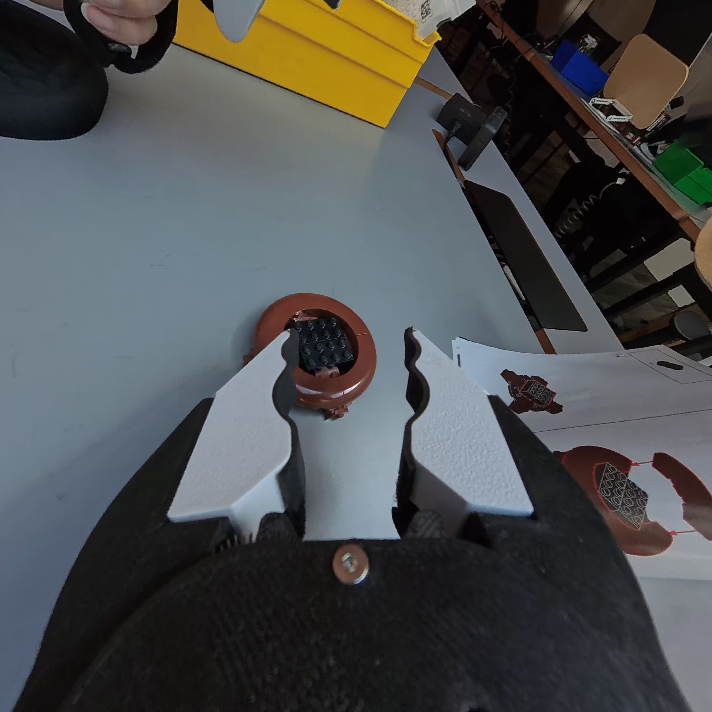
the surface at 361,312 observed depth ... 23.3 cm
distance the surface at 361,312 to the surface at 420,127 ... 40.3 cm
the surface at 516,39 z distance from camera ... 165.4 cm
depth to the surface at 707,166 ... 138.2 cm
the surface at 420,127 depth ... 46.0 cm
